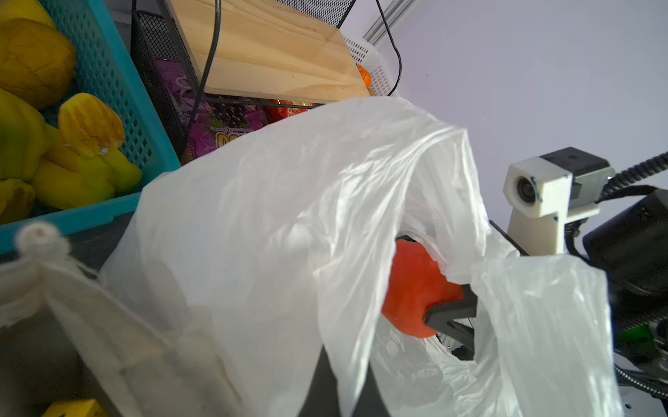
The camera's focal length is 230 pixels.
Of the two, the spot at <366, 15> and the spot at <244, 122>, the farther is the spot at <366, 15>.
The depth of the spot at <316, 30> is 375 mm.
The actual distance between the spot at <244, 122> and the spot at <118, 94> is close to 134 mm.
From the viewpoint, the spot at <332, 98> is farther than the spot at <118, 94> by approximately 96 mm.
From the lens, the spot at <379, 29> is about 682 mm away.
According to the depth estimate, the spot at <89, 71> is 256 mm from the camera.
